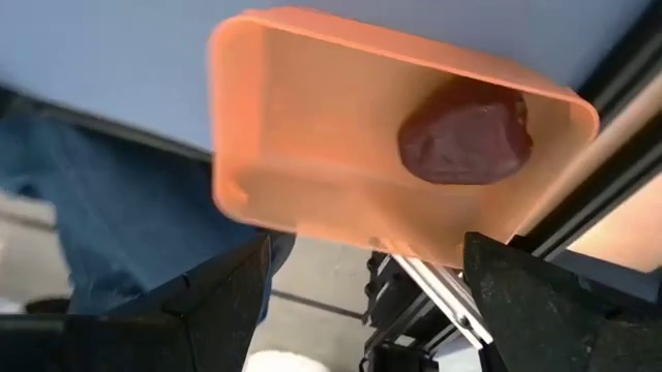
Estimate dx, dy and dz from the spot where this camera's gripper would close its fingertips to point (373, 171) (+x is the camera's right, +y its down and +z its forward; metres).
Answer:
(0.025, -0.033, 0.171)

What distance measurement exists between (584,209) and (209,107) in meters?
0.301

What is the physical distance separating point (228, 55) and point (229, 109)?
32mm

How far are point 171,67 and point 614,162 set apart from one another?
32.2 cm

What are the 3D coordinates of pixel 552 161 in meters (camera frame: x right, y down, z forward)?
(0.134, -0.016, 0.200)

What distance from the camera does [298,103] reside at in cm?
25.0

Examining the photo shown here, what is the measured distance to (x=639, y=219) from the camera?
262mm

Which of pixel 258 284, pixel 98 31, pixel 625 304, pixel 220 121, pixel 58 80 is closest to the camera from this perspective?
pixel 625 304

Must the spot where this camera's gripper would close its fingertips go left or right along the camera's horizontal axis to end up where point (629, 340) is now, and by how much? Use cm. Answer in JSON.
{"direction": "right", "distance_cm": 3.6}

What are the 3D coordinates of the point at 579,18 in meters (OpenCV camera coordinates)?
(0.143, -0.098, 0.190)

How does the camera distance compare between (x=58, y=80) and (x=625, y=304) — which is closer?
(x=625, y=304)

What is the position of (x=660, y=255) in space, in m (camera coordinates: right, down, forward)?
(0.287, 0.059, 0.288)

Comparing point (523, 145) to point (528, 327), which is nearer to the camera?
point (528, 327)

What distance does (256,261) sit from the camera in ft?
0.294

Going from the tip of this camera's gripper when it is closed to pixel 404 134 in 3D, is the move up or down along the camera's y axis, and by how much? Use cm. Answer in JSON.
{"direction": "up", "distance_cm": 5.4}

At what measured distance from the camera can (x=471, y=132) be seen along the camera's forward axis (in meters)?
0.192

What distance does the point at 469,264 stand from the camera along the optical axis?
10.0 centimetres

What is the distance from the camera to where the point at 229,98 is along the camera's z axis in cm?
18.6

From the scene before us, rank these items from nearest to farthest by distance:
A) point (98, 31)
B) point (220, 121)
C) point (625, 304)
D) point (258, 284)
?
point (625, 304) → point (258, 284) → point (220, 121) → point (98, 31)

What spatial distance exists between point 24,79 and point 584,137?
0.405 meters

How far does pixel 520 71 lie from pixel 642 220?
0.186 m

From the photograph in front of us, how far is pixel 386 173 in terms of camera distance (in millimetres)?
280

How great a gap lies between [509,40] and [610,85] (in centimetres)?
6.5

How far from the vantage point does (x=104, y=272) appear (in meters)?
0.496

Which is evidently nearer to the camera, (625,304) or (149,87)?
(625,304)

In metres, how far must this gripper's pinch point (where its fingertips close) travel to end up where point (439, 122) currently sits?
0.119

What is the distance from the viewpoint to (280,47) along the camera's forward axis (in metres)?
0.222
